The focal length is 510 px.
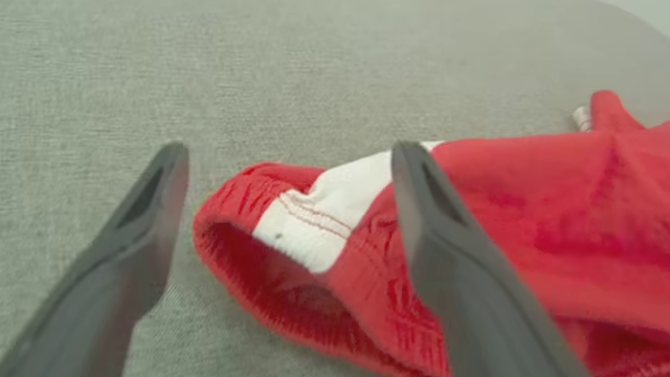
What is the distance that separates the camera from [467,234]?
85 mm

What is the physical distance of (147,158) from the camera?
0.648 feet

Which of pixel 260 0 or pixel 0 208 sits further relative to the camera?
pixel 260 0

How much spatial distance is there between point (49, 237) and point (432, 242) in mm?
137

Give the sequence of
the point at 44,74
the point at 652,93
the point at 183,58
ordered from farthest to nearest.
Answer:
the point at 652,93
the point at 183,58
the point at 44,74

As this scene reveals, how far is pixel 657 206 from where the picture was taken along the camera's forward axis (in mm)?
197

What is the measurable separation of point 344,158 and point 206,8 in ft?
0.463

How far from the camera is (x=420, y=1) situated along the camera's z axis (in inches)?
16.12

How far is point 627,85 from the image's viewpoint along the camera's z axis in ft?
1.340

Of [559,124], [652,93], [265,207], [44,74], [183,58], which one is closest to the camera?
[265,207]

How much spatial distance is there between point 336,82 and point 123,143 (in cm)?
12.6

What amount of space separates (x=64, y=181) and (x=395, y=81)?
19.2 cm

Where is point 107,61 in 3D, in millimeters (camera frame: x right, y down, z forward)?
(-111, -62, 231)

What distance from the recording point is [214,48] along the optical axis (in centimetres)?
26.5

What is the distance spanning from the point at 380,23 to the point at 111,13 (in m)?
0.182

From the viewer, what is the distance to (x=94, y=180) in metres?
0.182

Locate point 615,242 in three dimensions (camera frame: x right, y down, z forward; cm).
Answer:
(10.3, 2.0, 19.7)

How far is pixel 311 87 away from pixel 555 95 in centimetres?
18.1

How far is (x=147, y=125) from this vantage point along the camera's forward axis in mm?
210

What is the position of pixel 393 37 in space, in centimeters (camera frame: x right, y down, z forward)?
(4.0, -10.4, 34.3)

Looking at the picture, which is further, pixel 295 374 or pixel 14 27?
pixel 14 27

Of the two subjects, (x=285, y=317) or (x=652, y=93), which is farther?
(x=652, y=93)

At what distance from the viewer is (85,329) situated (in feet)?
0.215
